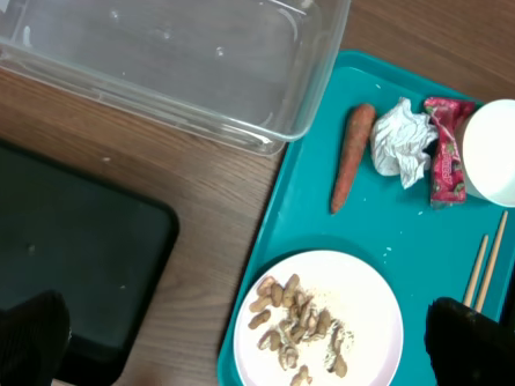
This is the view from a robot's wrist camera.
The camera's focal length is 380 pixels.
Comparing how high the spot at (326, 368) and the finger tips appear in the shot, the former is lower.
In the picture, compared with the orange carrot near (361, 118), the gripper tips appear lower.
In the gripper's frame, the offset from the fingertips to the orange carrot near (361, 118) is 123 millimetres right, 49 millimetres down and 327 millimetres forward.
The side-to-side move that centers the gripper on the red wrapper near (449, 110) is 229 millimetres right.
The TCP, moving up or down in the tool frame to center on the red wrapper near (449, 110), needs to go 45 millimetres down.
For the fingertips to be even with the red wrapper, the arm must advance 348 millimetres.
